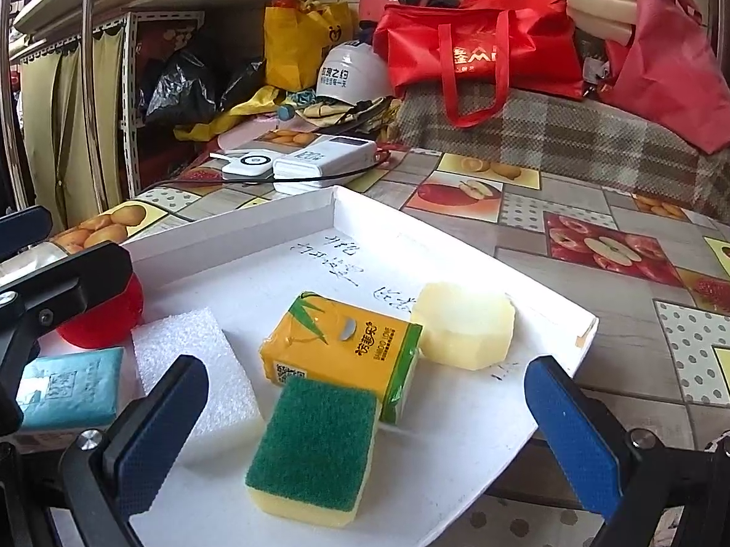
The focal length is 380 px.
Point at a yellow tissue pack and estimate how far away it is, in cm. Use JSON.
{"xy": [330, 341], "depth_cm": 18.1}
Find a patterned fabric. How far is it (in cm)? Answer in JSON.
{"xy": [590, 141], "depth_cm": 58.7}
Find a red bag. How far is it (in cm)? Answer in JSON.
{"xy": [426, 43], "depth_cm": 63.4}
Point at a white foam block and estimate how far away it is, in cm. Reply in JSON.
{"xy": [231, 421], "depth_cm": 14.5}
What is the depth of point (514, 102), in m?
0.623
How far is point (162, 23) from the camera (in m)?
0.855
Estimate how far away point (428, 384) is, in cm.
19.4
